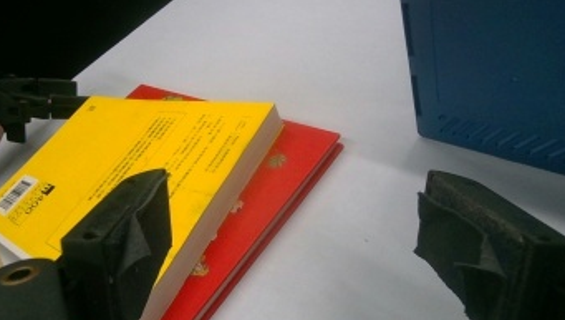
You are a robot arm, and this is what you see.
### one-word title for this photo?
Books

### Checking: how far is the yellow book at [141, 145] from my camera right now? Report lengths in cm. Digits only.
25.0

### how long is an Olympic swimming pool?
50 metres

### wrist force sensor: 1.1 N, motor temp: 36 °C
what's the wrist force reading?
The wrist force sensor reads 1.1 N.

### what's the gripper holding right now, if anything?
Nothing, the jaws are open.

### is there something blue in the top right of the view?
Yes, there is.

